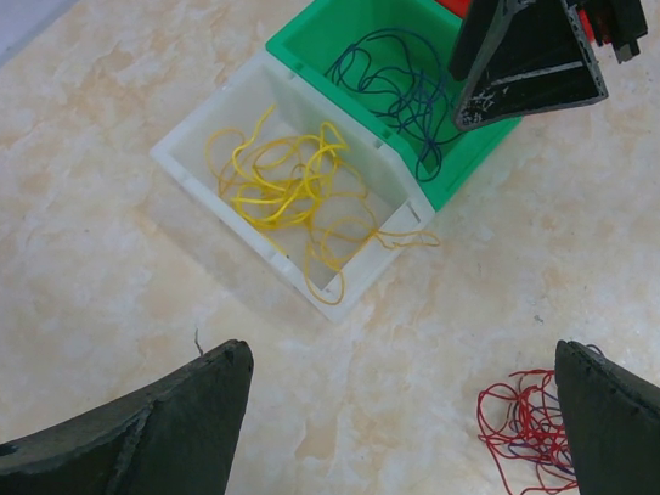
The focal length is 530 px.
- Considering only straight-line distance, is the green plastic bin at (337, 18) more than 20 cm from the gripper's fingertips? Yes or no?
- Yes
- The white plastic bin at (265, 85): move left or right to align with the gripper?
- Right
